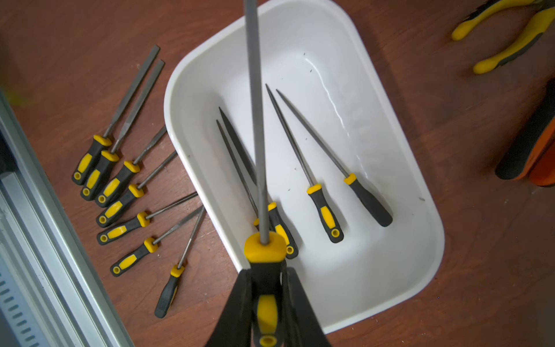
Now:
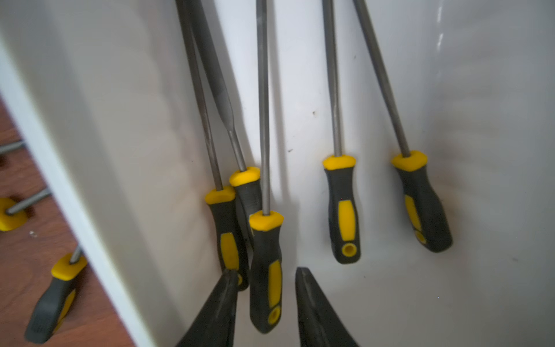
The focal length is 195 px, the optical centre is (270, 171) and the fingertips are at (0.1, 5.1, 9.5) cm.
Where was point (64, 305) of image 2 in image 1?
[173, 293]
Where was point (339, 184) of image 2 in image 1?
[318, 200]
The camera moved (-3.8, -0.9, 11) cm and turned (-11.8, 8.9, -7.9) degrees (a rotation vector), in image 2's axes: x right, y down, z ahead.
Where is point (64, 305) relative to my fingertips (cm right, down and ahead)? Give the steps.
Same point in image 1: (173, 293)
Lens distortion: small, but non-square pixels can throw off triangulation
Depth ≈ 11.9 cm
Right of the camera ≈ -12.6 cm
Down from the camera ≈ 7.7 cm
From the fingertips = (right, down, depth) - fingertips = (-12.6, 7.7, 11.9) - (0.1, 5.1, 9.5) = (-12.7, 2.6, 2.4) cm
If I closed now, would that point be between the fingertips? no
